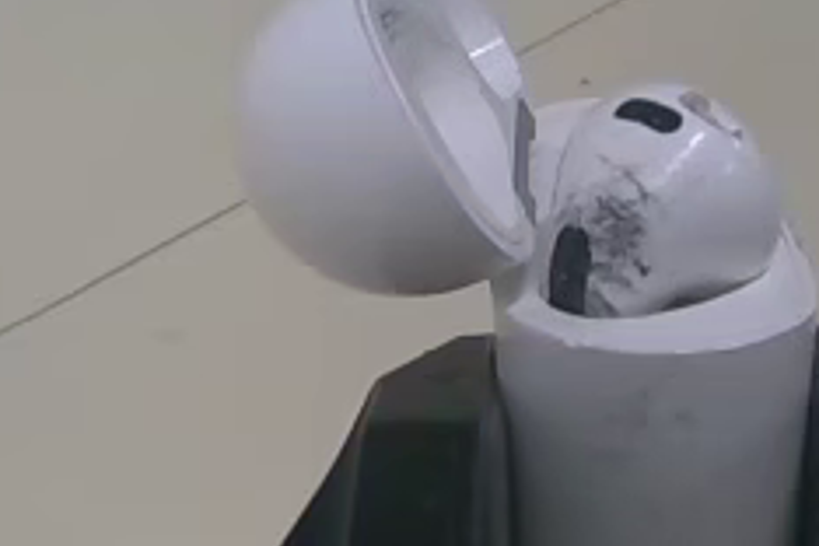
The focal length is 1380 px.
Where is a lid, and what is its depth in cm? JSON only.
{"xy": [383, 99], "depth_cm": 7.3}
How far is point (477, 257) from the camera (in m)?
0.077
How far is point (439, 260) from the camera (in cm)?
7.8
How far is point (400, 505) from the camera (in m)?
0.070
